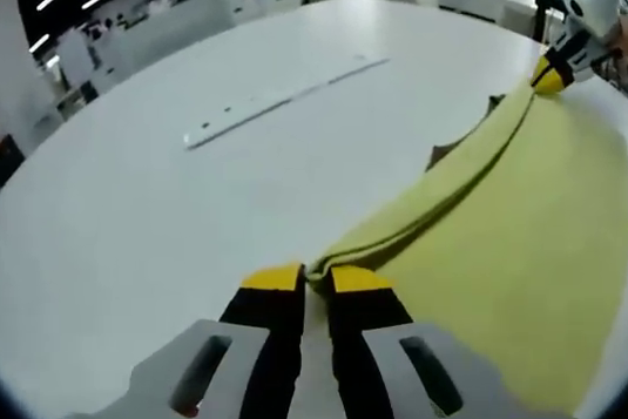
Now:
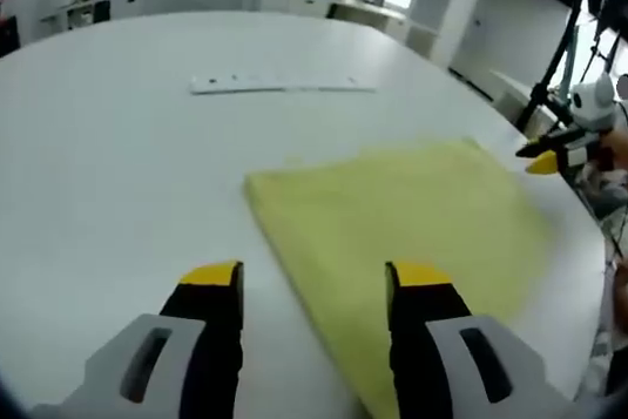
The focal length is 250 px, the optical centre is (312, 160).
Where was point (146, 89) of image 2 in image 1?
[141, 164]
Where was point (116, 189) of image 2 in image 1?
[146, 297]
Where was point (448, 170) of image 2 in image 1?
[506, 124]
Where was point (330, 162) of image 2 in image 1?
[375, 173]
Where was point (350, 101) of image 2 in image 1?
[366, 84]
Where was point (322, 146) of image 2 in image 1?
[357, 155]
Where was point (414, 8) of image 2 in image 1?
out of view
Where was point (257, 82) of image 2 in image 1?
[255, 105]
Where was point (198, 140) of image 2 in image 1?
[212, 206]
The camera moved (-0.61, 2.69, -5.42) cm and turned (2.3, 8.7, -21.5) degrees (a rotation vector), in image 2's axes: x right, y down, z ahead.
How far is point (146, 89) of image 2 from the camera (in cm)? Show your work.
In image 1: (141, 164)
Lens distortion: too large to triangulate
Depth by eye ≈ 27.2 cm
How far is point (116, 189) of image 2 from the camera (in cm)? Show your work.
In image 1: (146, 297)
Lens distortion: too large to triangulate
Depth by eye ≈ 16.3 cm
